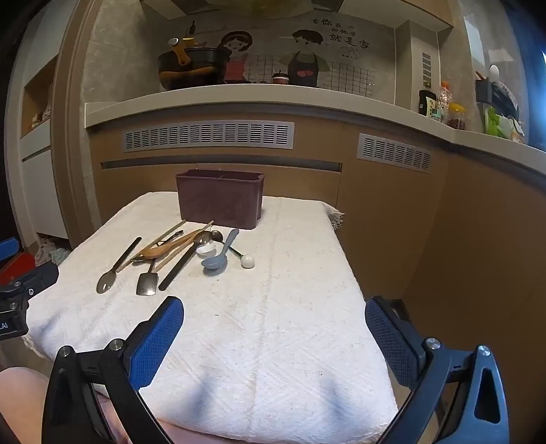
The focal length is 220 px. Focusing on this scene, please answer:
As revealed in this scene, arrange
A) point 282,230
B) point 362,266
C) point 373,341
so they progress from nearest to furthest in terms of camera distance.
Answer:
1. point 373,341
2. point 282,230
3. point 362,266

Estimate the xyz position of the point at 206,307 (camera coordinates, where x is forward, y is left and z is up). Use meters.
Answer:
(0.249, 0.085, -0.107)

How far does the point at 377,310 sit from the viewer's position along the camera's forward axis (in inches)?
3.58

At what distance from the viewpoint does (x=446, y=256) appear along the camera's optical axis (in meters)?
0.577

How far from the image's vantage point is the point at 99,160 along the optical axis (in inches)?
24.70

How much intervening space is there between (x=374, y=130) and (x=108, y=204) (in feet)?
3.323

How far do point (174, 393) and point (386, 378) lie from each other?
214 millimetres

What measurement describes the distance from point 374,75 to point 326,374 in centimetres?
133.9

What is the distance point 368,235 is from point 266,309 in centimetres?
56.1

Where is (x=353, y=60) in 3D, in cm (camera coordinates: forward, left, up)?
(89.6, -44.0, 90.9)

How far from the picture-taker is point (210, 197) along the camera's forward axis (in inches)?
16.98

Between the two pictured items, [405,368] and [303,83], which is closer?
[405,368]

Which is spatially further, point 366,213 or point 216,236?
point 366,213

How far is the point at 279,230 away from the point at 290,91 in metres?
0.379

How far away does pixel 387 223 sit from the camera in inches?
26.61

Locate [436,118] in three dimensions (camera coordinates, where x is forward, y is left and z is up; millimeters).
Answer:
(683, -729, 478)

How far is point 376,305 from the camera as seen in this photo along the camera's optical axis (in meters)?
0.093

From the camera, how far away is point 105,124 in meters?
0.569

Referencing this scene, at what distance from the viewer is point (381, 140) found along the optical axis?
56.8cm

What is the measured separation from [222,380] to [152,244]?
0.293 meters

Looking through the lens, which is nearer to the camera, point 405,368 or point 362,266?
point 405,368

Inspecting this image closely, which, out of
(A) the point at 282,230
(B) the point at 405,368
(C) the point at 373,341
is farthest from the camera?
(A) the point at 282,230

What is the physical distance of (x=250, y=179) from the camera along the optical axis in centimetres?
47.6
